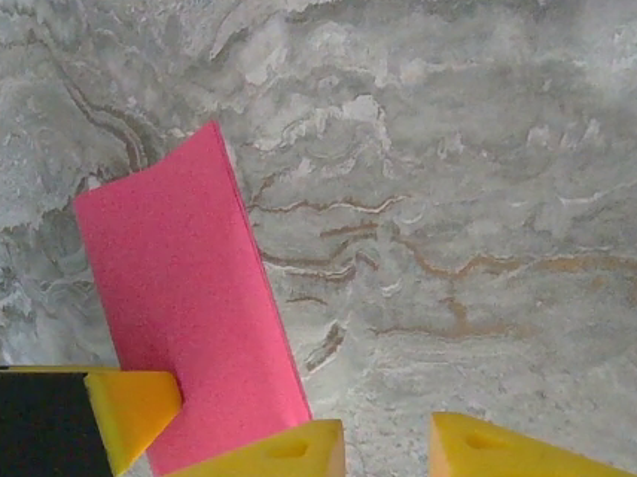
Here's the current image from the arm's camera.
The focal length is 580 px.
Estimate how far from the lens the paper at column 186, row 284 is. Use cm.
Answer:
23.1 centimeters.
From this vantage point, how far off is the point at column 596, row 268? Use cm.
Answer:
About 11.6 centimeters.
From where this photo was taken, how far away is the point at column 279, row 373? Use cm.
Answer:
Around 19.9 centimeters.
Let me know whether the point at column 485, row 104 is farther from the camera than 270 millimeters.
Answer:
no
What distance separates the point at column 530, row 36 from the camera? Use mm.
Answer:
The point at column 530, row 36 sits about 118 millimeters away.
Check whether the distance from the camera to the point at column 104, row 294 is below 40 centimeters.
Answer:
yes
